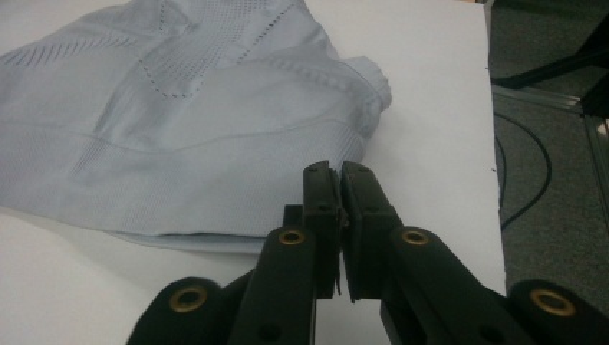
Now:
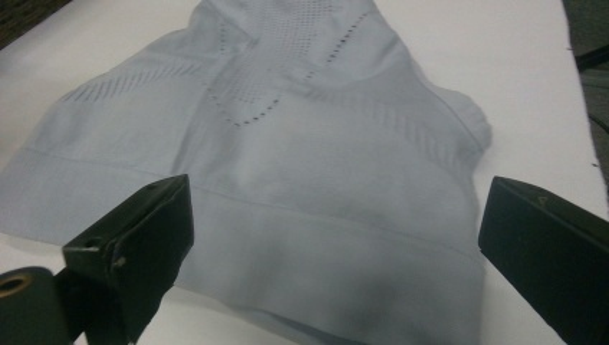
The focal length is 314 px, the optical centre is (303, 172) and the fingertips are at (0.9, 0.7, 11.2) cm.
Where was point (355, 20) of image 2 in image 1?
[284, 9]
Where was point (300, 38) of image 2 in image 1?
[236, 25]
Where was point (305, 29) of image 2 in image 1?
[241, 18]
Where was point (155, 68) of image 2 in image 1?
[91, 39]
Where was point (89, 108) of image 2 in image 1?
[21, 72]
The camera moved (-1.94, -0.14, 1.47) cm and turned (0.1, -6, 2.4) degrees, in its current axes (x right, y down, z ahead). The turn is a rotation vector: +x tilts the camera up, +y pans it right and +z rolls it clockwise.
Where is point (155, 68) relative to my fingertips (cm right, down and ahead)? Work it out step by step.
Match in image 1: (91, 39)
Lens distortion: too large to triangulate
Depth by eye ≈ 22.4 cm
Right of the camera ≈ -10.7 cm
Down from the camera ≈ -7.5 cm
From the fingertips = (right, down, depth) - fingertips = (-10.7, -7.5, 22.4) - (0.9, 0.7, 11.2) = (-11.6, -8.2, 11.2) cm
Between the fingers? no
